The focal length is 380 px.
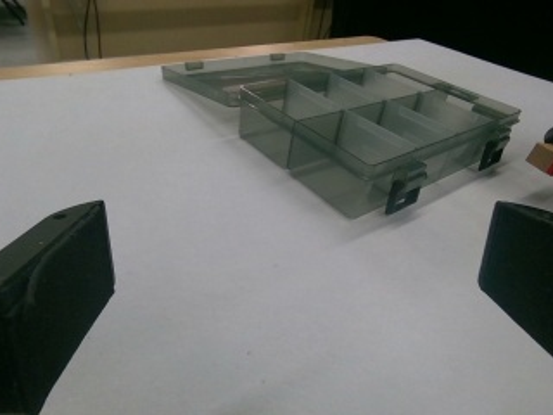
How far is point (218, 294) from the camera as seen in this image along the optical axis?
178 millimetres

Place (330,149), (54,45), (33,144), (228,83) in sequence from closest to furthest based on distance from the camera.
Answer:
1. (330,149)
2. (33,144)
3. (228,83)
4. (54,45)

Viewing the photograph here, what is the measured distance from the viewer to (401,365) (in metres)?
0.163

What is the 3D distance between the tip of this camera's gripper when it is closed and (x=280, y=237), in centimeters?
10.6

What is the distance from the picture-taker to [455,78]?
523mm

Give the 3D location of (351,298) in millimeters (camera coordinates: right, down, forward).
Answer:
(37, 45, 189)

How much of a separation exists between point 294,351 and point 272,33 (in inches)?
74.76

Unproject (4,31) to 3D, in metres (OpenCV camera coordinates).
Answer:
(-1.940, -1.251, 2.545)

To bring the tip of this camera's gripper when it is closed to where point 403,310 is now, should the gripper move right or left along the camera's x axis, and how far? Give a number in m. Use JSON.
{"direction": "right", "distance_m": 0.059}

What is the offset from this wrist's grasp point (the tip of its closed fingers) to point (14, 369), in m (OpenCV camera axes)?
(-0.044, 0.023, -0.056)

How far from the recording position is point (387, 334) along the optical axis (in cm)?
17.5

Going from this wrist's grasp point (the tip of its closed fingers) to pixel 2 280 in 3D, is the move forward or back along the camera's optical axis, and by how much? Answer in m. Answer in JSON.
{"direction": "back", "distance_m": 0.058}

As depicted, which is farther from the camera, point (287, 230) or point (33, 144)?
point (33, 144)

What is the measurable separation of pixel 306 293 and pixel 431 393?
6.7 centimetres

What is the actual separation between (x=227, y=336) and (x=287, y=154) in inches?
5.53

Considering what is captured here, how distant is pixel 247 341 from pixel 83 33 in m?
1.536

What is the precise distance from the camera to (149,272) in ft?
0.598

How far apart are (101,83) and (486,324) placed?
0.368 meters

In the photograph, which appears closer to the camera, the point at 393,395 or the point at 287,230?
the point at 393,395

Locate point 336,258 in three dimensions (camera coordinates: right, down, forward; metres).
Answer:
(0.033, 0.028, 0.210)

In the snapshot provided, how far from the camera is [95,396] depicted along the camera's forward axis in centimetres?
13.3

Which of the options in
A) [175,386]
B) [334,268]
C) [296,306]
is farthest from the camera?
[334,268]

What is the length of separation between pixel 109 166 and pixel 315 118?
144 millimetres

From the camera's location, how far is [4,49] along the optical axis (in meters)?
2.286

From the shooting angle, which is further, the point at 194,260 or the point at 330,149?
the point at 330,149

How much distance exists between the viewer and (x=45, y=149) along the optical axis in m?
0.254

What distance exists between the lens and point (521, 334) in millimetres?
186
